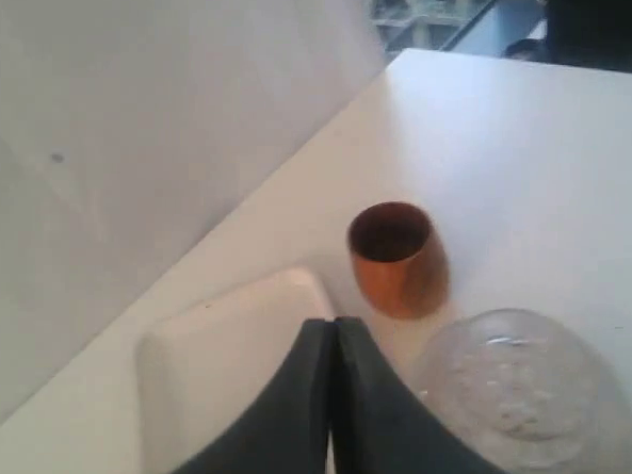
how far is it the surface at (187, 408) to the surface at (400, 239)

22.0 cm

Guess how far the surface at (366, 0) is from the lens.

66.4 cm

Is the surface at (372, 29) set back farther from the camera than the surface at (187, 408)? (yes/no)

Yes

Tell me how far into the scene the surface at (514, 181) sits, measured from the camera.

50.7 cm

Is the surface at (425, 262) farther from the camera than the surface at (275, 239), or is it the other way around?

The surface at (275, 239)

